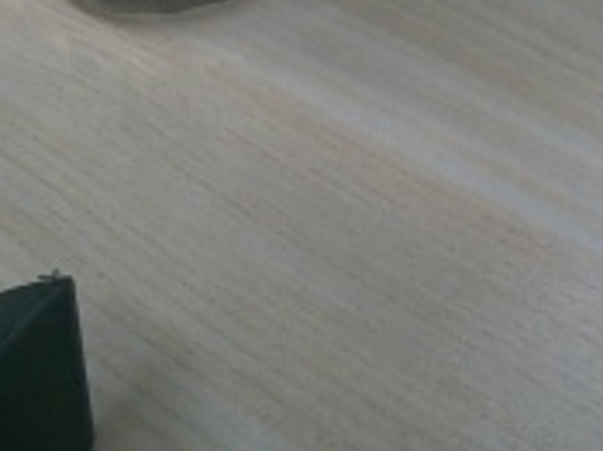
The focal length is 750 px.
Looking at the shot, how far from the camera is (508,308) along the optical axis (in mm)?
102

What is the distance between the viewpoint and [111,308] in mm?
108

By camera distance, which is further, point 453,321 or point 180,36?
point 180,36

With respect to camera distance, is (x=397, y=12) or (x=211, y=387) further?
(x=397, y=12)

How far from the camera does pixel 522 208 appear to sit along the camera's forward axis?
0.360ft

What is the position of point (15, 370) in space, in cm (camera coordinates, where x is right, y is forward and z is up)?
(-2.6, 7.1, -1.3)

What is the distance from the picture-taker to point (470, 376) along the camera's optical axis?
0.10 m

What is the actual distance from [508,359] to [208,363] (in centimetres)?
4.1

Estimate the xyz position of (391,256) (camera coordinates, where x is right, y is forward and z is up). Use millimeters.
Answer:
(13, 108, -5)

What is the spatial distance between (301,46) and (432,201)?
0.04 metres

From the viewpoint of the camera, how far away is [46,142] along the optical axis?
0.12m

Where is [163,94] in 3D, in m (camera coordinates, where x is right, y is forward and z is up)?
(-0.022, 0.126, 0.021)

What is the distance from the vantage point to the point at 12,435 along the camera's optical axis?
70 mm

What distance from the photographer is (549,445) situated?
0.09 meters

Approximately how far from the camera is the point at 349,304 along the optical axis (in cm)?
10.5

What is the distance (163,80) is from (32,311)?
0.06 meters

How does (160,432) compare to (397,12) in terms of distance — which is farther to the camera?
(397,12)

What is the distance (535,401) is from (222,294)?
4.6cm

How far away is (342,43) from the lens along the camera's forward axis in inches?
5.05

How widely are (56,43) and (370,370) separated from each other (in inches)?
3.10
